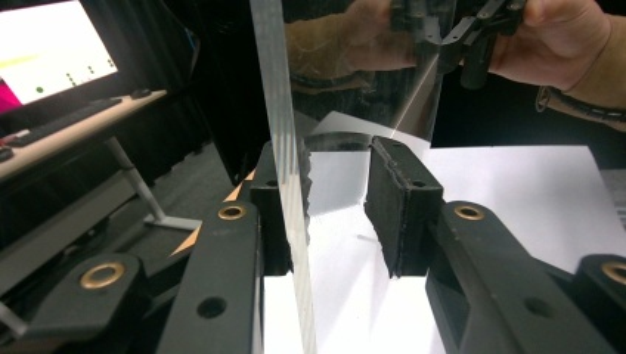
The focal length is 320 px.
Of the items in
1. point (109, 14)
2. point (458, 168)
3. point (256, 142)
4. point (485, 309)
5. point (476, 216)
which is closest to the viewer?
point (485, 309)

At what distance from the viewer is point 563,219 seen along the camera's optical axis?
376 millimetres

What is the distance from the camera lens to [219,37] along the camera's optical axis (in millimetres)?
1361

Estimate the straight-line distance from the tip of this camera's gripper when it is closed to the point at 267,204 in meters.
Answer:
0.03

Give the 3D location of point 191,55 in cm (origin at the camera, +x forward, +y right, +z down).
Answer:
(261.1, -99.9, -99.9)

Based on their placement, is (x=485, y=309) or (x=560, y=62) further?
(x=560, y=62)

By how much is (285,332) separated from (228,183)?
1841 mm

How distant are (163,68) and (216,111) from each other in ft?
4.00

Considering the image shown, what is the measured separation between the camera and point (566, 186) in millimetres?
417

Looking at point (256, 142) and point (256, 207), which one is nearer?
point (256, 207)

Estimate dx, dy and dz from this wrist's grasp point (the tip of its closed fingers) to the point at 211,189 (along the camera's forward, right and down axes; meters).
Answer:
(1.988, -0.668, 0.085)

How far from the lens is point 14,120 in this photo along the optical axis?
4.485 feet

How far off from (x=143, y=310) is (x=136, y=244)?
199.8 cm

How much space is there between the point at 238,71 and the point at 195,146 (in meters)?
1.41

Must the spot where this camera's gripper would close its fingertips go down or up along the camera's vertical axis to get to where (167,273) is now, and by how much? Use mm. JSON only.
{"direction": "down", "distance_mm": 26}

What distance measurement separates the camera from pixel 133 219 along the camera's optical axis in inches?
79.91

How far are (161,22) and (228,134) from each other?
139.5 cm

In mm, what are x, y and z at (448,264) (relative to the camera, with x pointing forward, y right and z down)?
(76, 32, 21)

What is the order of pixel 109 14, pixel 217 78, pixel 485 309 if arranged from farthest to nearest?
pixel 109 14
pixel 217 78
pixel 485 309

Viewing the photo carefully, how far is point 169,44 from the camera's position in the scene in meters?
2.42

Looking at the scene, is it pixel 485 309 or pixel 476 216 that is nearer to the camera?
pixel 485 309

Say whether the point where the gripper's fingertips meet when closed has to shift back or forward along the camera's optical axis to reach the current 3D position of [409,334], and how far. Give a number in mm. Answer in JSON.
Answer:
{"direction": "forward", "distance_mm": 200}

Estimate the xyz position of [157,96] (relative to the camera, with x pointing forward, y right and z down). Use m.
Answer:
(1.335, -0.653, -0.338)

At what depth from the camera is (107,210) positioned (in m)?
1.66

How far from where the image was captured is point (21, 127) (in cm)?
139.2

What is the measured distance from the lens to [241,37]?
1466mm

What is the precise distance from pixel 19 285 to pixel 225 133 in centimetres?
130.1
